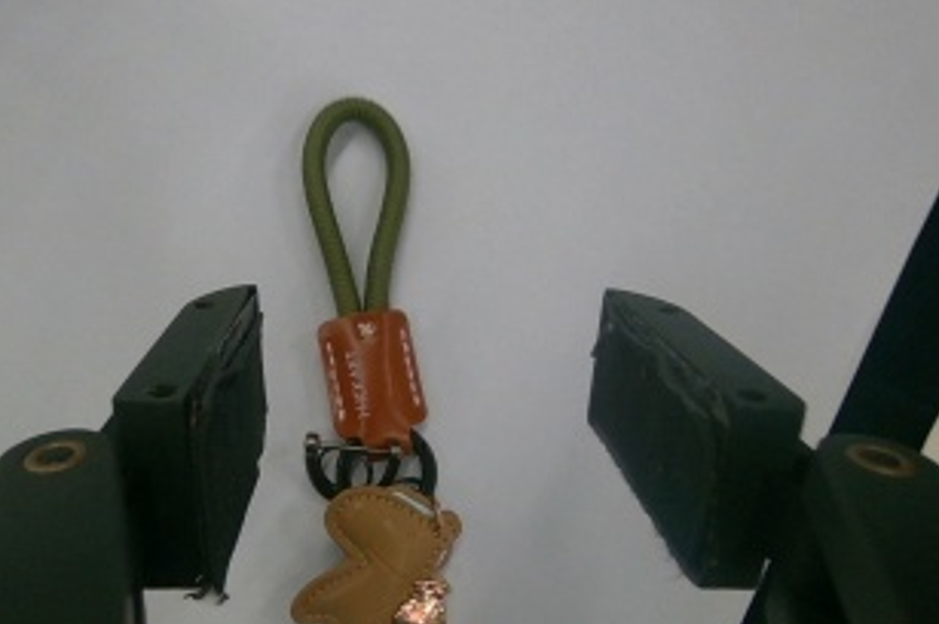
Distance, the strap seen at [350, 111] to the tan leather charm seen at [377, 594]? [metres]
About 0.137 metres, straight-line.
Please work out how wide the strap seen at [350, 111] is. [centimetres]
Best guess: 2.8 centimetres.
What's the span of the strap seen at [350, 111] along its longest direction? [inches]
Somewhere around 2.5 inches.
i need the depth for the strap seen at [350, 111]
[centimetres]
19.9 centimetres.
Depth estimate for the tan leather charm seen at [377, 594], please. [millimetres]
Depth: 170 millimetres.
